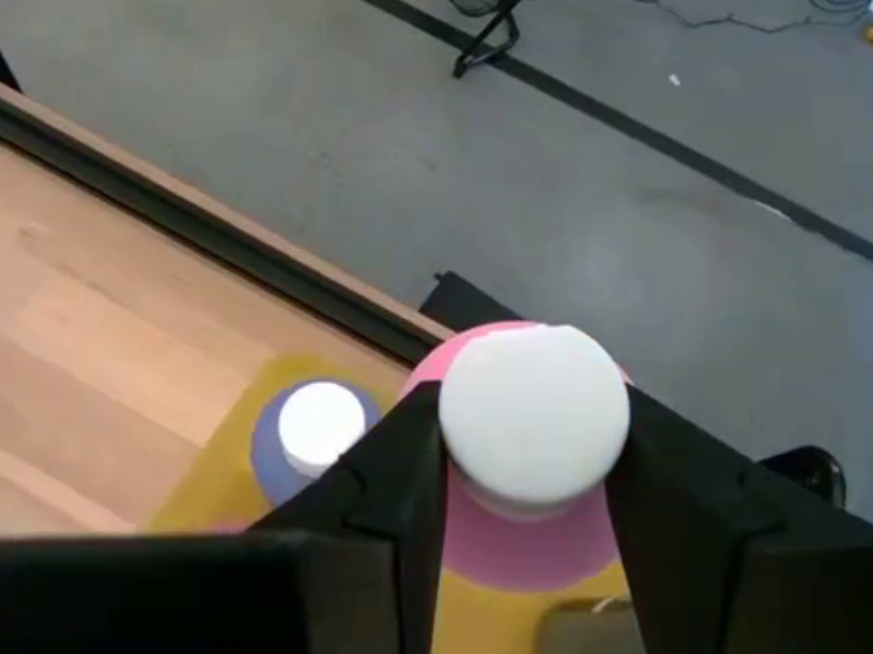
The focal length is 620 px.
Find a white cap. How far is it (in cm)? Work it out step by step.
Position in the image: (532, 392)
Edges: (445, 437), (628, 407)
Span in pixels = √((628 − 445)² + (437 − 407)²) = 185 px
Physical span ≈ 2.7 cm
Distance = focal length × physical span ÷ span in pixels = 620 × 2.7 ÷ 185 = 9.0 cm
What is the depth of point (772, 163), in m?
1.801
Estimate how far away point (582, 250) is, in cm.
151.6
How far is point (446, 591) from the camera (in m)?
0.335
